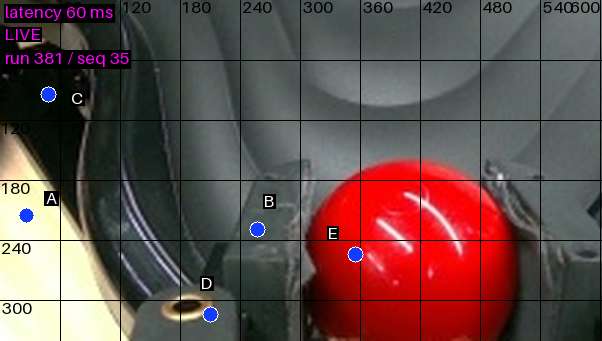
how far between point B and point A 20.5 cm
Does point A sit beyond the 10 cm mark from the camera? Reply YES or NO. YES
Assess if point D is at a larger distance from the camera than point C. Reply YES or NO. NO
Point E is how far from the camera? 8.4 cm
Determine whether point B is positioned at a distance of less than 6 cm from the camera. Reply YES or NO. NO
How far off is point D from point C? 26.2 cm
